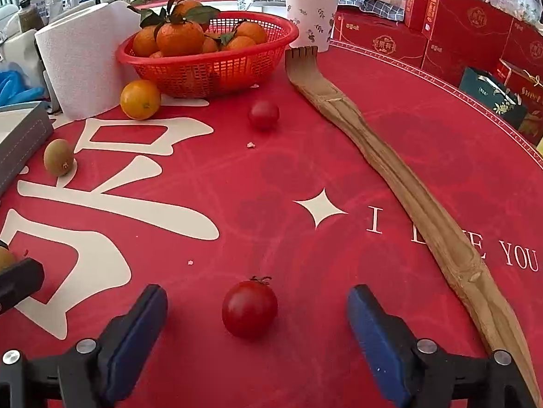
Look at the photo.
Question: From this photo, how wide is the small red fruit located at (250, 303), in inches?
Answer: 0.9 in.

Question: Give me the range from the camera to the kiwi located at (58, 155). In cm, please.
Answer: 16.3 cm.

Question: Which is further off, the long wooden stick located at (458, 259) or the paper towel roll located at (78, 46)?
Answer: The paper towel roll.

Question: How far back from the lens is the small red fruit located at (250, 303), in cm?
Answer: 10.5 cm.

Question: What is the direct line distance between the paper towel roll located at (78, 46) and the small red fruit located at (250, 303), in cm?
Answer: 24.0 cm.

